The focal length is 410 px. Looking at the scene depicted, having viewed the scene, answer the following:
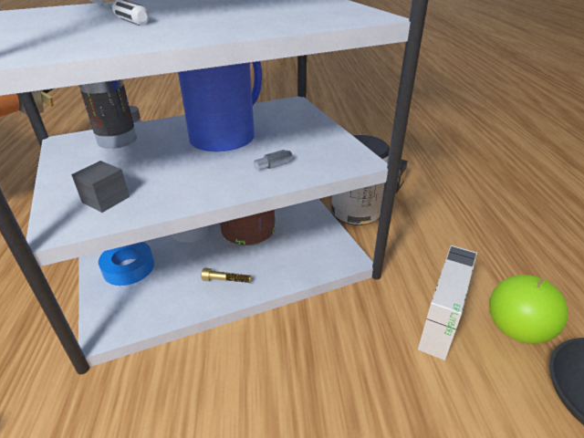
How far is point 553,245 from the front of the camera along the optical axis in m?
0.558

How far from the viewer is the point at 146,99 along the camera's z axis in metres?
1.013

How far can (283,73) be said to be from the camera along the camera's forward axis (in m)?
1.162

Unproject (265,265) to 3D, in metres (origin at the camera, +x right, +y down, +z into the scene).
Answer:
(-0.034, 0.057, 0.509)

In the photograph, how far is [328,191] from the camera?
405 mm

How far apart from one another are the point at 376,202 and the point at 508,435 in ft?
1.015

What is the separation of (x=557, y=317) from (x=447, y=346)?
0.105 metres

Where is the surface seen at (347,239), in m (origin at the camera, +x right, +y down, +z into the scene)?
(0.072, 0.027, 0.548)

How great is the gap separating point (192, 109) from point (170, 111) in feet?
1.829

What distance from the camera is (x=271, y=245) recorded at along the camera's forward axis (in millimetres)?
538

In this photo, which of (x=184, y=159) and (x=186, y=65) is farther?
(x=184, y=159)

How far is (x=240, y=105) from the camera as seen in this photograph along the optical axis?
0.436 meters

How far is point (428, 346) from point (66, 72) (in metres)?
0.390

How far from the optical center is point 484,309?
47.0cm

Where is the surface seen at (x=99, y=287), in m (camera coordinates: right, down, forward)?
(-0.226, 0.080, 0.478)

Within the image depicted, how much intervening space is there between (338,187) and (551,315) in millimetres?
234

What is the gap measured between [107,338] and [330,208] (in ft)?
1.163

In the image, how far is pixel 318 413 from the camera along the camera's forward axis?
37.3 centimetres

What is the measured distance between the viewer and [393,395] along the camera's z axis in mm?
387
